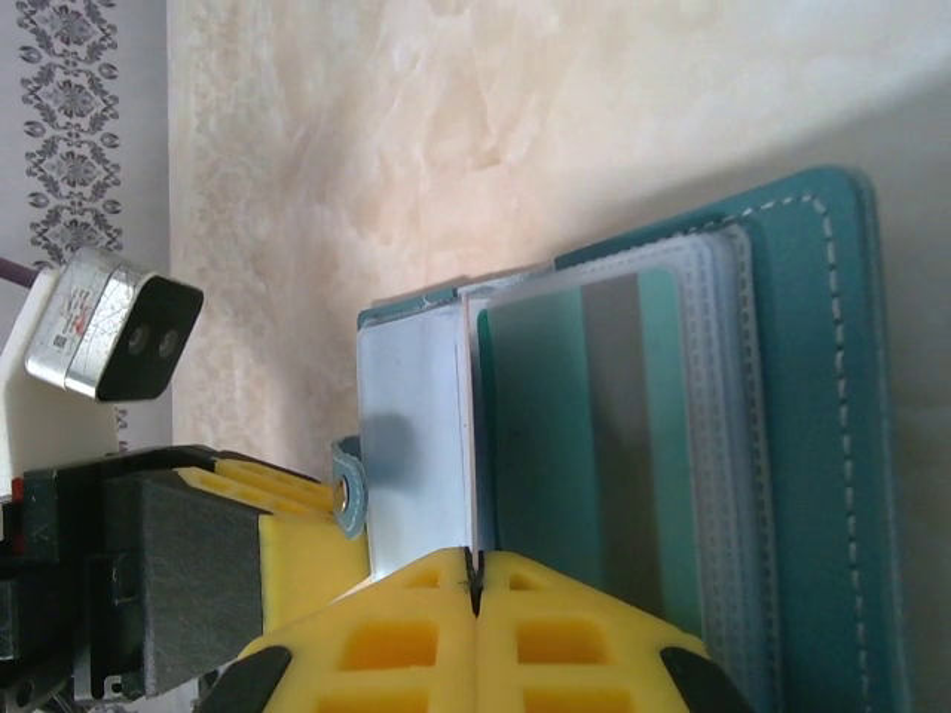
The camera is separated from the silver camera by 6.5 inches.
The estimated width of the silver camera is 1.8 inches.
